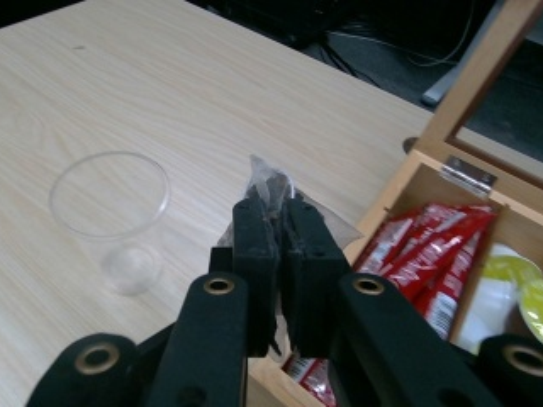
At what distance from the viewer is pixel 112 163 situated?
23.9 centimetres

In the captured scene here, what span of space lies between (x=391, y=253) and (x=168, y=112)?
29.5 cm

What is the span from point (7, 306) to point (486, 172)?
1.243ft

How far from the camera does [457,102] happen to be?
298 millimetres

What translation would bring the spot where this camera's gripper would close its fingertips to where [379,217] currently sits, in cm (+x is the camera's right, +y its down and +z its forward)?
(7.5, 0.4, 15.0)

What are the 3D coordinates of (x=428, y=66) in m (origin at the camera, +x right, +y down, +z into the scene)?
(0.812, -0.712, 1.992)

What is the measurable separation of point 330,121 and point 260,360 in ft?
1.074

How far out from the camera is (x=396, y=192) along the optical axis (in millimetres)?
282

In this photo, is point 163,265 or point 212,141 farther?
point 212,141

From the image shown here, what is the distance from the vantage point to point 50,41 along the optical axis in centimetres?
47.8

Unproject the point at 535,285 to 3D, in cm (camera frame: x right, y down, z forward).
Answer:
(15.8, 5.0, 23.6)

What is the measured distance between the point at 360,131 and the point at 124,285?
317mm

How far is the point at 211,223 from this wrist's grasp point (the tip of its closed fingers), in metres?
0.221

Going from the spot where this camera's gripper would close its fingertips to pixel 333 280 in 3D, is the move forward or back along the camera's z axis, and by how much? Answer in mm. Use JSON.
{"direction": "back", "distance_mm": 34}

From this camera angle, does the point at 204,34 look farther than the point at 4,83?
Yes

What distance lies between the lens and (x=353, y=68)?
188.6cm

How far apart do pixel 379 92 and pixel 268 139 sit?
0.195 m

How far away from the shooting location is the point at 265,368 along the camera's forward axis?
0.185 meters

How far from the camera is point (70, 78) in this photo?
16.97 inches

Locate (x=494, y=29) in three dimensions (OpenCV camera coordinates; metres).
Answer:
(0.153, -0.120, 0.268)

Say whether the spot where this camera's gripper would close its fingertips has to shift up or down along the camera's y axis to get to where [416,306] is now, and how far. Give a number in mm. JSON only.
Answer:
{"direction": "down", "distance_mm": 55}

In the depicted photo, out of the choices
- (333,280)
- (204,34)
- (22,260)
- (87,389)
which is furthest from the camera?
(204,34)

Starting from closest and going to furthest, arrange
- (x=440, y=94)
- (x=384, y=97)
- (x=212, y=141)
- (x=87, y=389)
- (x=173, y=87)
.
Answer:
(x=87, y=389), (x=212, y=141), (x=173, y=87), (x=384, y=97), (x=440, y=94)

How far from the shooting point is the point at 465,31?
184.9cm

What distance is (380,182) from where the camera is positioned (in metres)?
0.398

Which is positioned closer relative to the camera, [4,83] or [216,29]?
[4,83]

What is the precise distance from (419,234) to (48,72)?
1.495 ft
